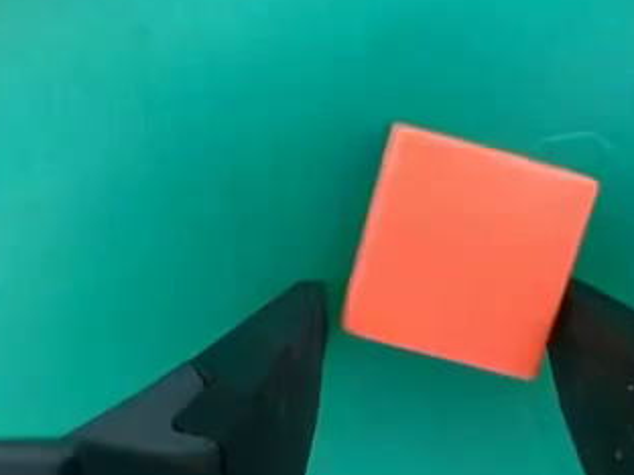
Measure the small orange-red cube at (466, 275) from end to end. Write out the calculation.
Physical span: about 3.0 cm
Endpoints: (445, 358), (500, 151)
Span in the image = sqrt((500 - 445)^2 + (358 - 151)^2) = 214 px
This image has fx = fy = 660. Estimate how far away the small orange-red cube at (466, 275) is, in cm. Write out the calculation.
Distance from the camera = focal length * physical span / span in the image = 660 * 3.0 / 214 = 9.3 cm
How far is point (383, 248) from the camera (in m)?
0.090
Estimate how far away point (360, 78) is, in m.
0.096
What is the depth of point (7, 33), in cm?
9.4
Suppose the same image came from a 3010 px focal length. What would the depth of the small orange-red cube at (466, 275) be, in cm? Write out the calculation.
Distance from the camera = focal length * physical span / span in the image = 3010 * 3.0 / 214 = 42.2 cm
